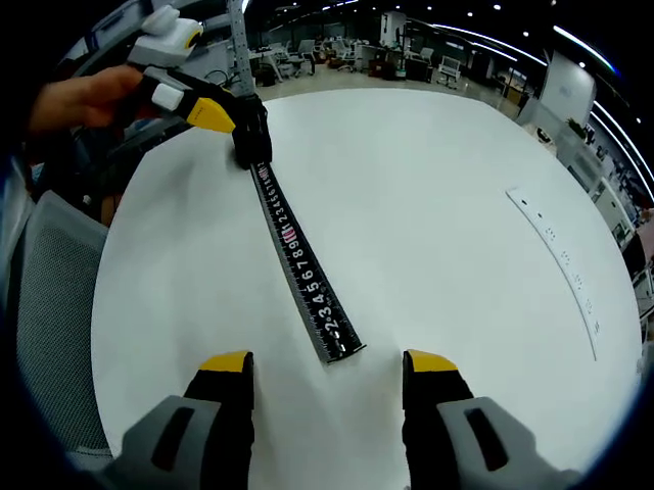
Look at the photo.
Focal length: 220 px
Measured from the camera, the case seen at x=249, y=138 is 21.2 cm away.
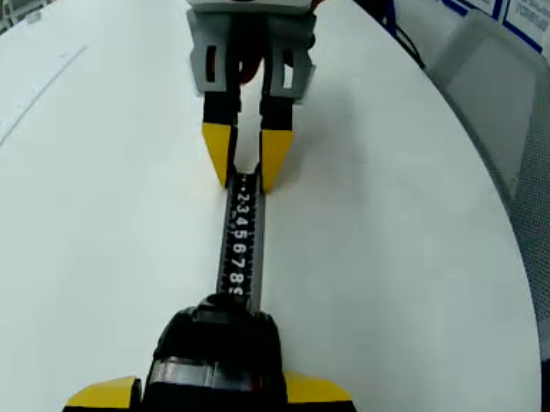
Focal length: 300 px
Measured from the camera, the black case seen at x=212, y=368 is 8.6 cm away.
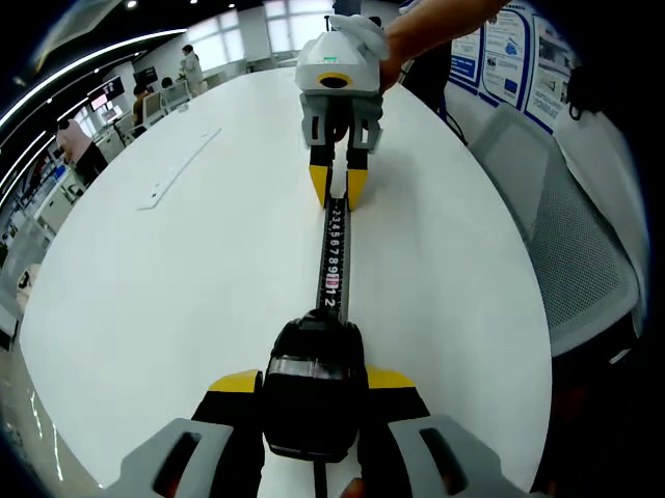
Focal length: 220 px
Measured from the camera, the white power strip seen at x=179, y=168 is 35.0 cm away.
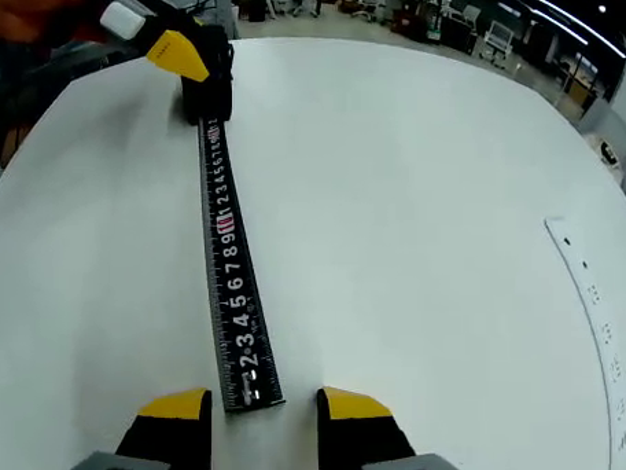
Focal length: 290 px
Measured from the camera, the spot at x=413, y=331 is 15.0 cm away.
